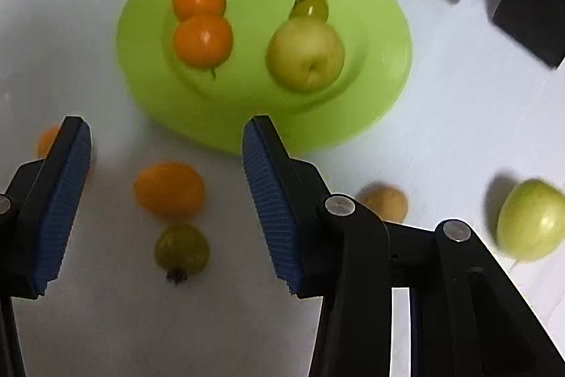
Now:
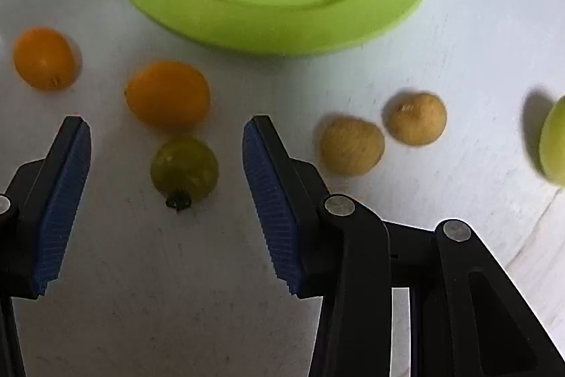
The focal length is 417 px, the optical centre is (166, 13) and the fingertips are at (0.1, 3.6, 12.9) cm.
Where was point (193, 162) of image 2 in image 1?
[189, 245]
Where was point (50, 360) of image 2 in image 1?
out of view
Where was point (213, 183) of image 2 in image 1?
[205, 262]
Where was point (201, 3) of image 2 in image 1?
[200, 103]
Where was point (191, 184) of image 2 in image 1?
[187, 262]
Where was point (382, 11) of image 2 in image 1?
[360, 111]
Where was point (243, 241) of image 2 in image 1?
[230, 307]
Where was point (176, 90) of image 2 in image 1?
[176, 185]
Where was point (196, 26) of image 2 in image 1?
[195, 127]
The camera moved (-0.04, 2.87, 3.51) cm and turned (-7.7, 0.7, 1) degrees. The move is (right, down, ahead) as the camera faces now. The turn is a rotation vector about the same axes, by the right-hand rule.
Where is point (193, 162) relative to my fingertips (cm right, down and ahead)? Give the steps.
Same point in image 1: (189, 245)
Lens distortion: too large to triangulate
Estimated depth ~ 16.0 cm
Right of the camera ~ 1.1 cm
Down from the camera ~ 6.0 cm
From the fingertips = (right, down, depth) - fingertips = (1.1, 6.0, 16.0) - (0.1, 3.6, 12.9) = (1.0, 2.4, 3.1) cm
Between the fingers? no
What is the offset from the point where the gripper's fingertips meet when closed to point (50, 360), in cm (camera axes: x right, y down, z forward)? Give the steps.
Same point in image 1: out of view, so can't triangulate
Estimated depth ~ 12.5 cm
Right of the camera ~ -4.9 cm
Down from the camera ~ 14.7 cm
From the fingertips = (right, down, depth) - fingertips = (-4.9, 14.7, 12.5) - (0.1, 3.6, 12.9) = (-5.0, 11.1, -0.4) cm
Between the fingers? no
